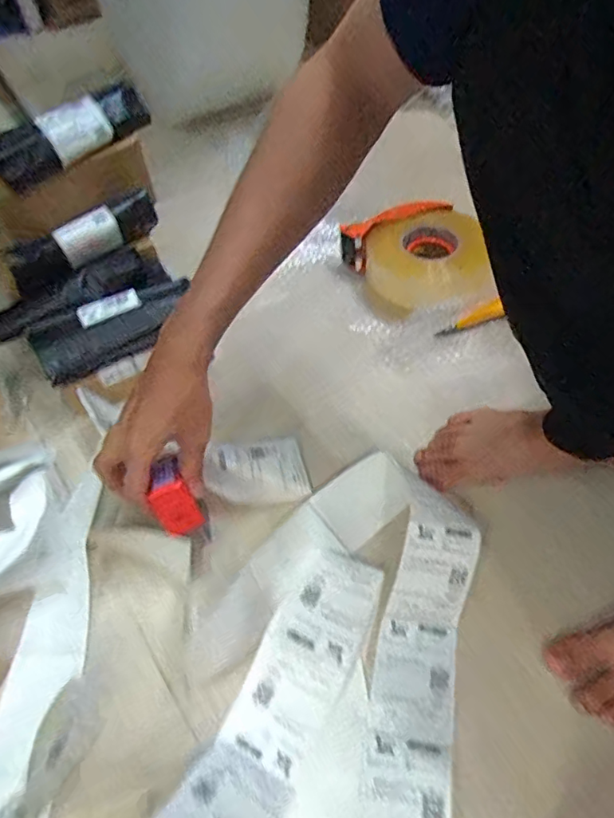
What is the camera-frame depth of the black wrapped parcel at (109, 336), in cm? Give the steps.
Edges: (33, 353), (189, 282)
True size across the line of sight: about 21.7 cm
Apparent size = sqrt((189 - 33)^2 + (353 - 282)^2) = 171 px
Focal length: about 530 px
Depth = focal length * true size / apparent size = 530 * 21.7 / 171 = 67.3 cm
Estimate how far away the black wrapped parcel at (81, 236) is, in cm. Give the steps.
Edges: (12, 276), (155, 209)
True size across the line of sight: about 20.8 cm
Apparent size = sqrt((155 - 12)^2 + (276 - 209)^2) = 158 px
Depth = focal length * true size / apparent size = 530 * 20.8 / 158 = 69.8 cm
